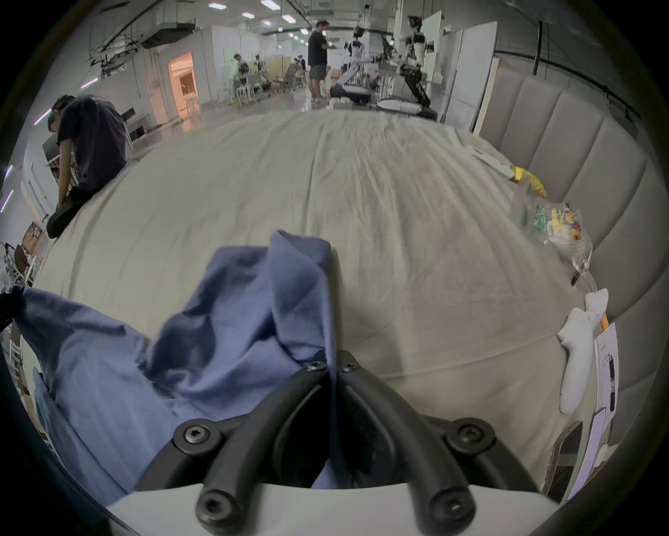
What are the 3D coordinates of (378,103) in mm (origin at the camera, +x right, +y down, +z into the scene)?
(513, -1947, 1775)

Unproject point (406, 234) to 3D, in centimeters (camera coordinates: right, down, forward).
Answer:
(7.7, -3.6, 20.1)

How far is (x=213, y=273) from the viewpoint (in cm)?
14.9

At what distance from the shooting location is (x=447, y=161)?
12.78 inches

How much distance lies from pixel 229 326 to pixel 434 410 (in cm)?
16.9

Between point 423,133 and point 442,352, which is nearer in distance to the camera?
point 442,352

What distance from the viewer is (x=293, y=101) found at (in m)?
3.12

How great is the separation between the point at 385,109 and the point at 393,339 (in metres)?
2.46

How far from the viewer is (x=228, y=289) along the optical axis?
152 mm

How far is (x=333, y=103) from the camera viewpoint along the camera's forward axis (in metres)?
2.22

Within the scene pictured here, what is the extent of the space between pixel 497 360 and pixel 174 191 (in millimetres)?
497

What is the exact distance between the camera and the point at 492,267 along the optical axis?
17.9cm

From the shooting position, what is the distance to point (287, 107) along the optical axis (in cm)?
277.9

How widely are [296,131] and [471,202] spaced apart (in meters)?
0.39

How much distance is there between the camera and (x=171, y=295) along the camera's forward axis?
151mm

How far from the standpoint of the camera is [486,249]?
193 mm

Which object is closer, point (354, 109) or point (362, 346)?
point (362, 346)

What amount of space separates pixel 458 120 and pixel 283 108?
2873mm

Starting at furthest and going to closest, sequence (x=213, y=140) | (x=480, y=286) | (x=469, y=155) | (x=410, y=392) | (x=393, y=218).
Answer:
(x=213, y=140)
(x=469, y=155)
(x=393, y=218)
(x=480, y=286)
(x=410, y=392)

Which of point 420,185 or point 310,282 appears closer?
point 310,282

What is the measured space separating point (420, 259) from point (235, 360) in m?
0.18

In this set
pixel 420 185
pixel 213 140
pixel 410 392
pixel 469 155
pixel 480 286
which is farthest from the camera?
pixel 213 140

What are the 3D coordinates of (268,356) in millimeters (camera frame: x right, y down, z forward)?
(-43, 57, 115)
